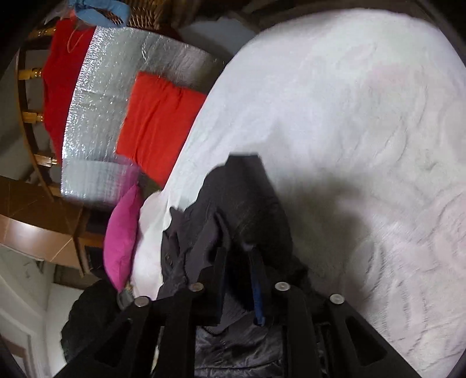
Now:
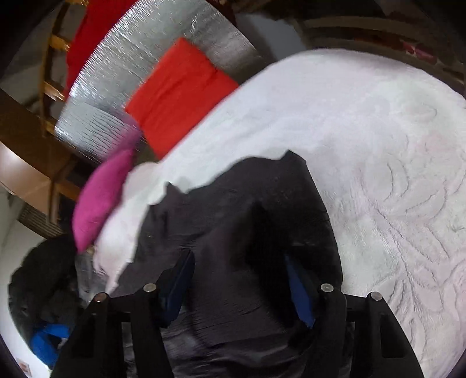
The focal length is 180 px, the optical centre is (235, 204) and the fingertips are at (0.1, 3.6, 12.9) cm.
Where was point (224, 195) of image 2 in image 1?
[203, 207]
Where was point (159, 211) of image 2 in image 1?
[170, 233]
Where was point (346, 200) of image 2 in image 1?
[300, 177]
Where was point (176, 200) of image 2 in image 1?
[180, 220]
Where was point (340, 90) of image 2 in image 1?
[281, 66]
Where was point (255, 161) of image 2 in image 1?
[216, 170]
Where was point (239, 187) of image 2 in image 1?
[212, 199]
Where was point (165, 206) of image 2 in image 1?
[174, 227]
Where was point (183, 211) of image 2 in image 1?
[185, 228]
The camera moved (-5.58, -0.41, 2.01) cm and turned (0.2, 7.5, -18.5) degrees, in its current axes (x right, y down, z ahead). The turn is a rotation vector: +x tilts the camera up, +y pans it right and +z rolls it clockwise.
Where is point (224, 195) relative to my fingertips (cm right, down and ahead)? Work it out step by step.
Same point in image 1: (203, 207)
Lens distortion: small
With the camera's turn undone = (203, 207) rotated by (-0.2, -7.5, 18.5) degrees = (179, 193)
Disparity in x = 179 - 224 = -45 px
Pixels from centre = 179 - 235 = -56 px
Depth = (focal length * move right - pixels from centre * move ahead) / disparity = (180 * (-5.58) - (-56) * 2.01) / (-45) = (-1004.4 - (-112.56)) / (-45) = -891.84 / (-45) = 19.8 cm
Right of the camera = (x - centre x) * depth / focal length = (224 - 235) * 19.8 / 180 = -1.2 cm
Down from the camera = (y - centre y) * depth / focal length = (195 - 204) * 19.8 / 180 = -1.0 cm
Offset = (right, down, depth) - fingertips = (-1.2, -1.0, 19.8) - (0.1, 3.6, 12.9) = (-1.3, -4.6, 6.9) cm
Is that point where the fingertips would close? no
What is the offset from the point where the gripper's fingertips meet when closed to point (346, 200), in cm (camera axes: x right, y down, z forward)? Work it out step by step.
Same point in image 1: (300, 177)
Lens distortion: too large to triangulate
Estimated depth ≈ 14.0 cm
Right of the camera ≈ 10.1 cm
Down from the camera ≈ -0.4 cm
Offset = (right, down, depth) - fingertips = (10.1, -0.4, 14.0) - (0.1, 3.6, 12.9) = (10.0, -4.0, 1.1) cm
Is that point where the fingertips would close? no
